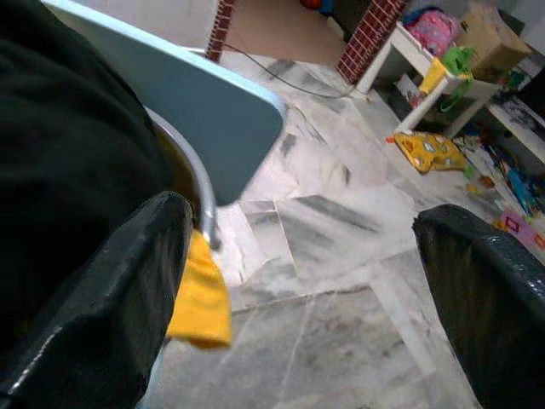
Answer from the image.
depth reading for point (251, 373)	85.3 cm
Euclidean distance point (332, 375) to point (410, 315)	37.6 cm
range delta point (332, 375) minus point (91, 174)	72.1 cm
depth of point (215, 87)	40.4 cm
3D dist point (215, 87) to point (91, 174)	23.8 cm
